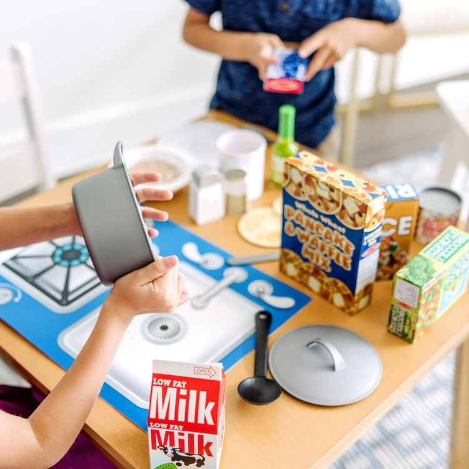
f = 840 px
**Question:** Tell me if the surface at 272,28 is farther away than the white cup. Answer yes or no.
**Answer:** yes

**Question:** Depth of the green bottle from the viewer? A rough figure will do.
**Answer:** 118 centimeters

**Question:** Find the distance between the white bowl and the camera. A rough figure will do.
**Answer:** 122 centimeters

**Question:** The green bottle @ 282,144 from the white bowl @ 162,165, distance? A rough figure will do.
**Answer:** 18 centimeters

